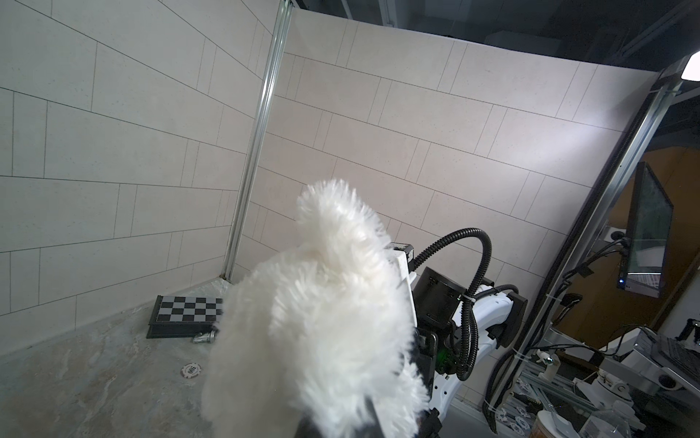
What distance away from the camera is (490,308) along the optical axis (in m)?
0.44

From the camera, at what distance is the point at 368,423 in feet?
0.21

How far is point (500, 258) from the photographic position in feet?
2.35

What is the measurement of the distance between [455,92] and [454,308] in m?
0.65

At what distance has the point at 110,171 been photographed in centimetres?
54.4

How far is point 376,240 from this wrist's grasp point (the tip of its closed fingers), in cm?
5.1

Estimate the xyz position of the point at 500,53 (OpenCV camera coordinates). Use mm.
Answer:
(448, -460, 670)

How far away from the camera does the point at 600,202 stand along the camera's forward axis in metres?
0.60

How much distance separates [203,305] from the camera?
28.77 inches

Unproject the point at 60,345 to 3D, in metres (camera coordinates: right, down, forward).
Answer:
(-0.597, 0.224, 0.523)

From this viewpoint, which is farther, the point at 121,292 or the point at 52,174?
the point at 121,292

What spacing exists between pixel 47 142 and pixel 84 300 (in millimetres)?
347

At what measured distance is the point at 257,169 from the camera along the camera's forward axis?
94.0cm

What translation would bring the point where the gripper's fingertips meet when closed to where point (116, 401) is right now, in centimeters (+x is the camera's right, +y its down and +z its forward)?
(-41.9, 24.8, 36.8)

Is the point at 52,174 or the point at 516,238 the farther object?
the point at 516,238

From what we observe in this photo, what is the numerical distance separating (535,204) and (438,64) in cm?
46.7

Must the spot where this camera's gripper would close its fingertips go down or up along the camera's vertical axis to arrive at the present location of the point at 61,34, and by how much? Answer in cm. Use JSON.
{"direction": "up", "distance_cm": 36.7}

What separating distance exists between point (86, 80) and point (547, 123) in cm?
104.8

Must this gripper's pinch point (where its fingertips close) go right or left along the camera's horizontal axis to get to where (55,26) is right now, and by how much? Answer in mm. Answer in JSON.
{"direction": "left", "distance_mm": 466}

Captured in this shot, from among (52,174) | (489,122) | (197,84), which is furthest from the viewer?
(489,122)

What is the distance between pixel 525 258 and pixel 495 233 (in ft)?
0.33

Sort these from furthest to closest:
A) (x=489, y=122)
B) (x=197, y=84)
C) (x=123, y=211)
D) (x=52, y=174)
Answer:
(x=489, y=122), (x=197, y=84), (x=123, y=211), (x=52, y=174)

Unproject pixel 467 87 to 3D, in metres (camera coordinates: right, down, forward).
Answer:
(0.375, -0.390, 0.702)

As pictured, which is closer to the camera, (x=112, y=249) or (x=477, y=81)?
(x=112, y=249)

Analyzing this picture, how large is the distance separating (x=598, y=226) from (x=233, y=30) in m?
1.08

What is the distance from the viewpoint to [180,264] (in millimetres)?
804

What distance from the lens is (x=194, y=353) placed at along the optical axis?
2.021 ft
